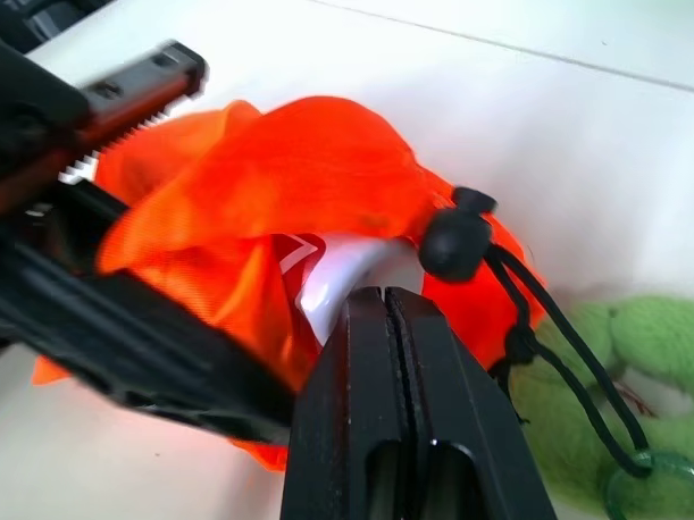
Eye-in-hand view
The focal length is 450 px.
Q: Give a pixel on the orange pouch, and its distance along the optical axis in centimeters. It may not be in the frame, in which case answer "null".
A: [286, 185], 9.0 centimeters
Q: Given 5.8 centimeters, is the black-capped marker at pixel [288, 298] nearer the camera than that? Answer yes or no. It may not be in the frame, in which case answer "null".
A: null
